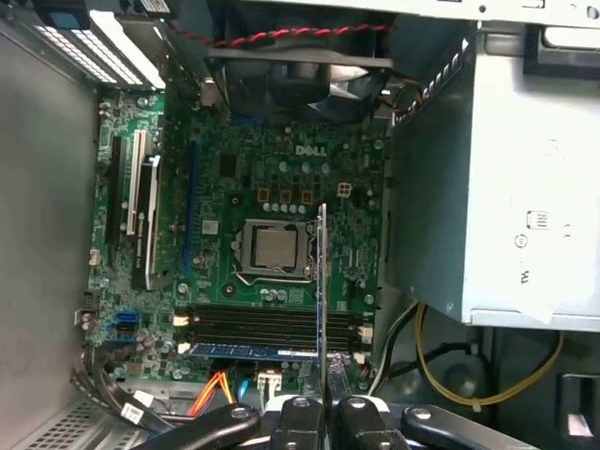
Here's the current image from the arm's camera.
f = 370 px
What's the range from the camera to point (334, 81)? About 21.6 centimetres.
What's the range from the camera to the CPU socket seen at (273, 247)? About 31.1 centimetres.
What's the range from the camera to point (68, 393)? About 29.7 centimetres.
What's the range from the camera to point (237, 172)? About 31.7 centimetres.
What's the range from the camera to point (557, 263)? About 17.5 centimetres.
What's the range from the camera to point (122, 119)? About 31.5 centimetres.
